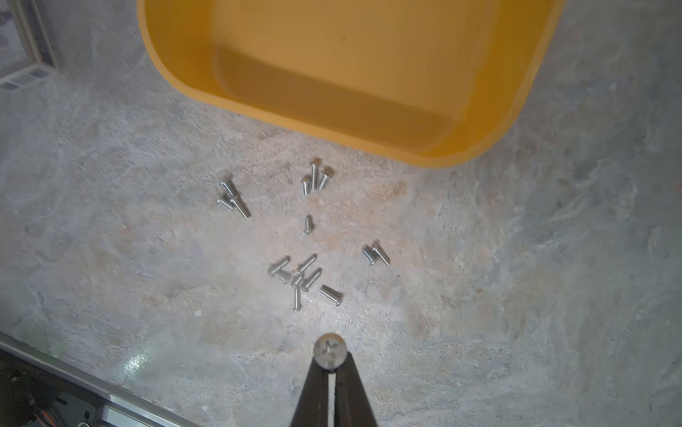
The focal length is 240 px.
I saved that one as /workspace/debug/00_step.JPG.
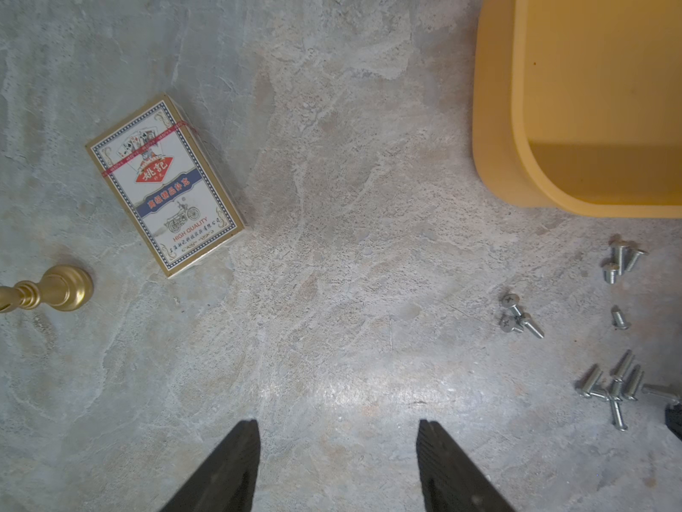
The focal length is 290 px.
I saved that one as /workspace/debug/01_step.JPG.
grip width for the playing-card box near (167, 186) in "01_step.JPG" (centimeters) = 5.7
